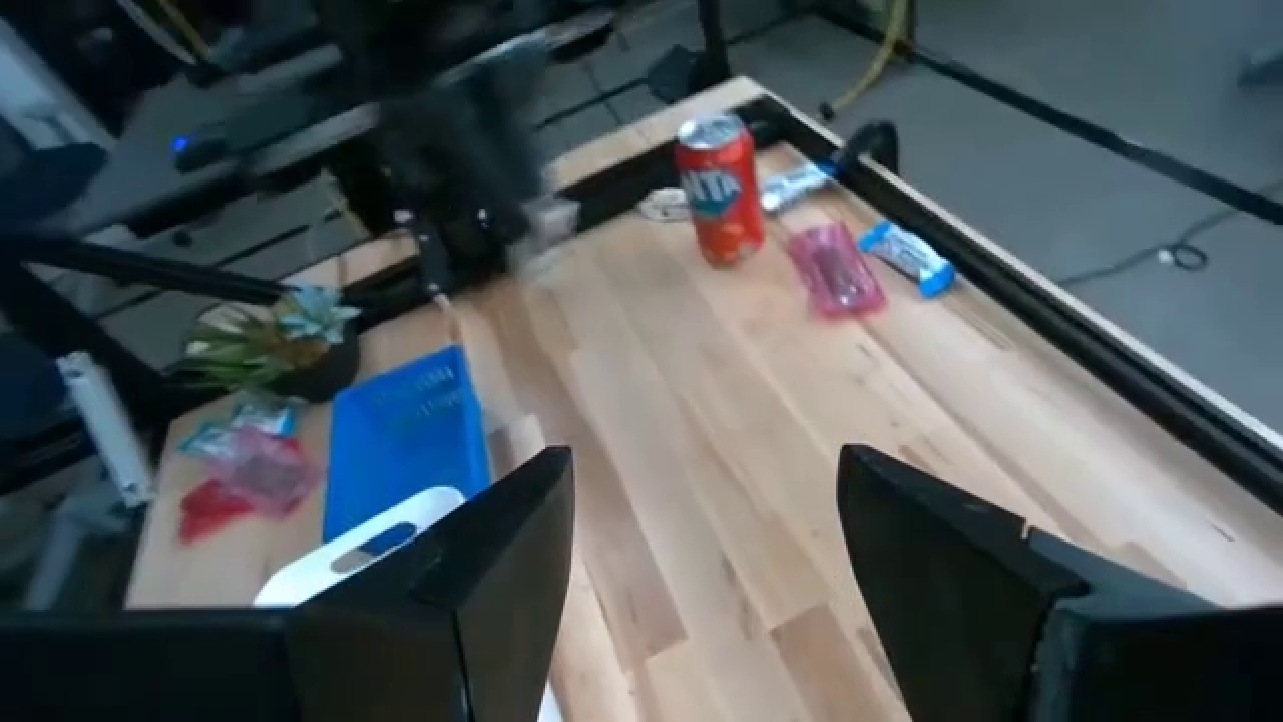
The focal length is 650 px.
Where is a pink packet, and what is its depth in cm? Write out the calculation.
Position in the image: (826, 257)
Edge pixels: (806, 285), (862, 258)
Apparent size = √((862 - 806)² + (285 - 258)²) = 62 px
Actual size ≈ 5.4 cm
Depth = focal length · actual size / apparent size = 650 · 5.4 / 62 = 56.6 cm
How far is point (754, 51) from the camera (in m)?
2.960
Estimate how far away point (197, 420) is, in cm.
66.1
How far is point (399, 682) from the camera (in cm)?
4.8
